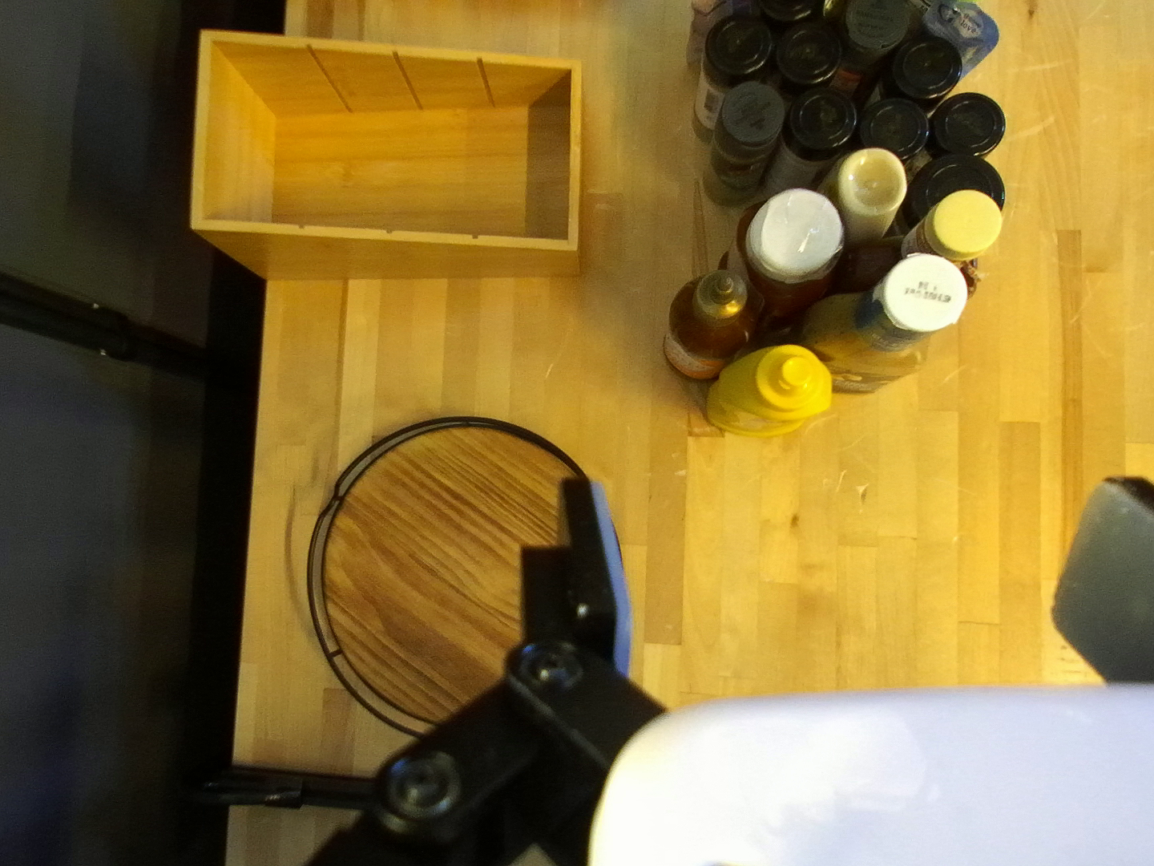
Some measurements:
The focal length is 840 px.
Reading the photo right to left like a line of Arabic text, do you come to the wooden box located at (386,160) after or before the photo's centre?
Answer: After.
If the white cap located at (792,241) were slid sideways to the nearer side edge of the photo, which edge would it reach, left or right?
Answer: Right.
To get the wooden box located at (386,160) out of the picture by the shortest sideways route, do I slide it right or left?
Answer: Left.
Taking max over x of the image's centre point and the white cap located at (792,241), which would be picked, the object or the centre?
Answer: The object.
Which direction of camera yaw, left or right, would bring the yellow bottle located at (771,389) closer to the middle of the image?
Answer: Right.
